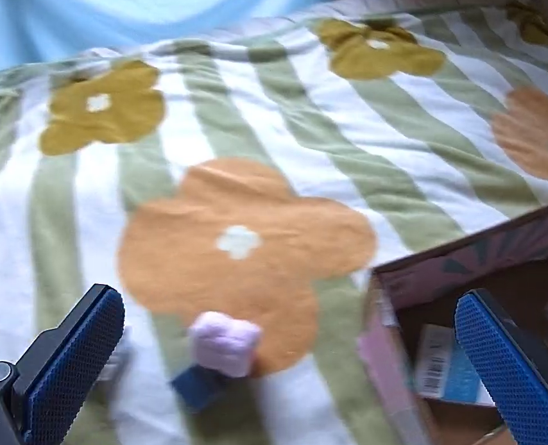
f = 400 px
Q1. Estimate the distance from the camera to the point at (x=339, y=417).
A1. 32.8 centimetres

Q2. Estimate the distance from the camera to the point at (x=471, y=59).
A2. 65.7 centimetres

Q3. Estimate the distance from the camera to the point at (x=365, y=111).
A3. 60.5 centimetres

Q4. Estimate the distance from the camera to the point at (x=393, y=405).
A4. 28.8 centimetres

